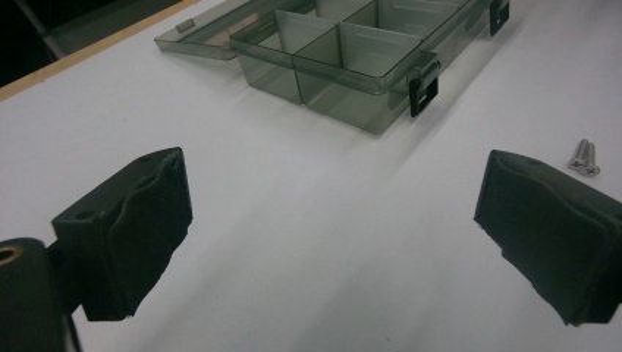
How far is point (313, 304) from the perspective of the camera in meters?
0.14

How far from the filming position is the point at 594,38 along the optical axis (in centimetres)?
23.4

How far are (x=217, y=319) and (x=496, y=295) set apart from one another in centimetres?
11.7

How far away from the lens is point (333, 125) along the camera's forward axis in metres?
0.21

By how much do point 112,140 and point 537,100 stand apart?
0.30m

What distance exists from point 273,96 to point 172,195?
177 millimetres

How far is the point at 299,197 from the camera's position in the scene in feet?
0.58

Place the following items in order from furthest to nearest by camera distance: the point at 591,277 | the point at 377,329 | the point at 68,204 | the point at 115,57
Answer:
the point at 115,57 > the point at 68,204 > the point at 377,329 > the point at 591,277

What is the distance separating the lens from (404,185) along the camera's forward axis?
6.74 inches

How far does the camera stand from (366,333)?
0.411 ft

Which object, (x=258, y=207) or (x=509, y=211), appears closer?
(x=509, y=211)

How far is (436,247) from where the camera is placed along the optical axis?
145mm

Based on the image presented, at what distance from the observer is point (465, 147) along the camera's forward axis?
0.598 ft

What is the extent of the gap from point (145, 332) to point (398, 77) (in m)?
0.18

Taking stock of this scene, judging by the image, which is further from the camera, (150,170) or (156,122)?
(156,122)

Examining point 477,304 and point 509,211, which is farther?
point 477,304

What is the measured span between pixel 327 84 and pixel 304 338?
0.14 m

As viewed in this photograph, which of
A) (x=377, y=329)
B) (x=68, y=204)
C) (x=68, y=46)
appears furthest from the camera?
(x=68, y=46)

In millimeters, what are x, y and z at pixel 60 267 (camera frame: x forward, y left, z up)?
(62, 49, -18)

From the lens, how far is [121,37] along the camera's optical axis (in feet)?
1.41

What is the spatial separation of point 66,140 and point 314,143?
0.20 meters

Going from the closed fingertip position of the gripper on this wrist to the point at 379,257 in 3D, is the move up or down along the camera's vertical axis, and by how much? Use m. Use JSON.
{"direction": "down", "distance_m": 0.042}

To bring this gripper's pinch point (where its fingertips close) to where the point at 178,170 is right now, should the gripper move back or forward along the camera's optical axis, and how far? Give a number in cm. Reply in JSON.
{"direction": "back", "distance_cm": 2.3}

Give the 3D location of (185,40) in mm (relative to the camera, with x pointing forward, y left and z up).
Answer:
(331, 131, 142)

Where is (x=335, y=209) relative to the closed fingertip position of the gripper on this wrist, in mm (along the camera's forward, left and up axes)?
(60, -8, -22)

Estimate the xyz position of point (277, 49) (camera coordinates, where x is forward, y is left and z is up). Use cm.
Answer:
(26.4, 2.7, 10.6)

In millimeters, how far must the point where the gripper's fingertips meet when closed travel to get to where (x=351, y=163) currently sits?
82
